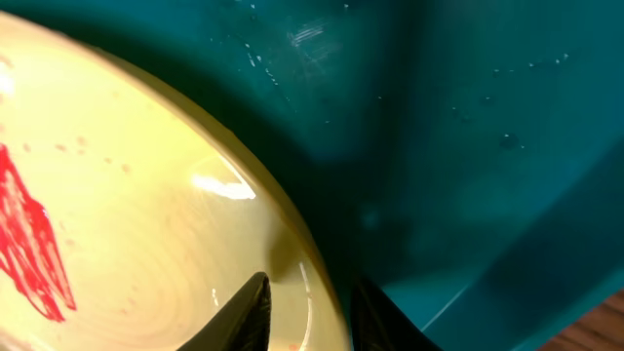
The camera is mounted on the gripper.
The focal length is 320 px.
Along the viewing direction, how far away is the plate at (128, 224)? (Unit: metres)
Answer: 0.094 metres
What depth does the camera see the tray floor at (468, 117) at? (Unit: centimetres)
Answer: 7.3 centimetres
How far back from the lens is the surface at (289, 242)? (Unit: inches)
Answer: 3.4 inches
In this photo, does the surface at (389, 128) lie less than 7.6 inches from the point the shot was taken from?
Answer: yes
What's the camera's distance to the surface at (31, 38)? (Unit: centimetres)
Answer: 7.6 centimetres
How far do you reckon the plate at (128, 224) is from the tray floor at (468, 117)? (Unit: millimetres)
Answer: 98 millimetres
